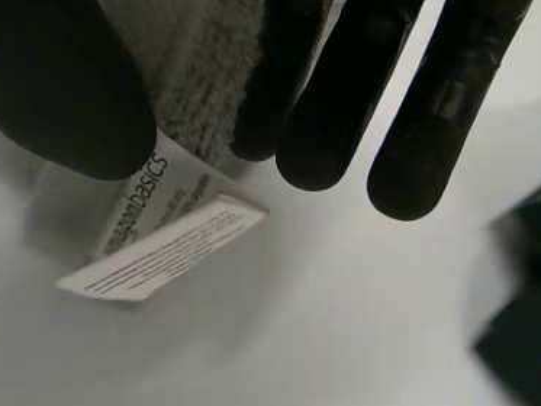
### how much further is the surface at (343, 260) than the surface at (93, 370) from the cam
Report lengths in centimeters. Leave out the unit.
7

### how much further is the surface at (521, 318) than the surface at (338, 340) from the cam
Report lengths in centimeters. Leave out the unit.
4

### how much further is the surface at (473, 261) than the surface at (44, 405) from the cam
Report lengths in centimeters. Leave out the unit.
12

